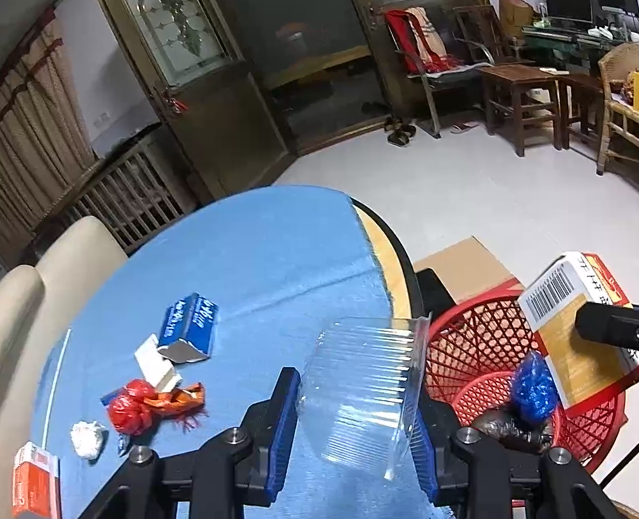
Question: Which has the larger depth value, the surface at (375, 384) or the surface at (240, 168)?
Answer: the surface at (240, 168)

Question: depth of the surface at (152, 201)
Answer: 193 cm

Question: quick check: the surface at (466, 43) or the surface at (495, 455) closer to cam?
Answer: the surface at (495, 455)

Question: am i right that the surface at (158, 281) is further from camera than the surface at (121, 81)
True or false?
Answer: false

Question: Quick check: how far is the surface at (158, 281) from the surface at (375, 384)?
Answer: 59 cm

